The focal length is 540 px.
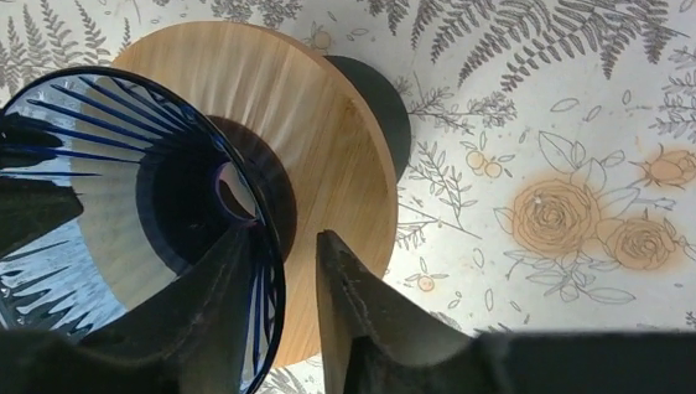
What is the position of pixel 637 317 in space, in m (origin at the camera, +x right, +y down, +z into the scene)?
(0.144, 0.060, 0.290)

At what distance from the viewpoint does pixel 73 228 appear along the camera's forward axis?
0.529 ft

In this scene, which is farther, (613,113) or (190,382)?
(613,113)

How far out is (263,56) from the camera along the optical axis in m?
0.156

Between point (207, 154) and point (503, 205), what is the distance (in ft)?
0.562

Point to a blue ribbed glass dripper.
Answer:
(65, 117)

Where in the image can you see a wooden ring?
(337, 117)

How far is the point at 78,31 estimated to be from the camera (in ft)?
1.111

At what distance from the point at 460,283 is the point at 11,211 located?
24.1cm

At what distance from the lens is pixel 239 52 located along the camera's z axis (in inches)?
6.21

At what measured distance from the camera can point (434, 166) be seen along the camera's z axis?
0.977 feet

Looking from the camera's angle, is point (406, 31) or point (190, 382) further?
point (406, 31)

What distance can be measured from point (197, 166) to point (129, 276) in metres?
0.045

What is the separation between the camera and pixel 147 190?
179mm

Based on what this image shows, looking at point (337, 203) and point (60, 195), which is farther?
point (337, 203)

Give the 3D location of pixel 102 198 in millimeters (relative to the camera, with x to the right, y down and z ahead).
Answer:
(-81, 1, 167)

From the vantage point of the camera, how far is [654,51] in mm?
256

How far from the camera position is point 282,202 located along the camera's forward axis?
0.546ft

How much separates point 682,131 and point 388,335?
243 millimetres
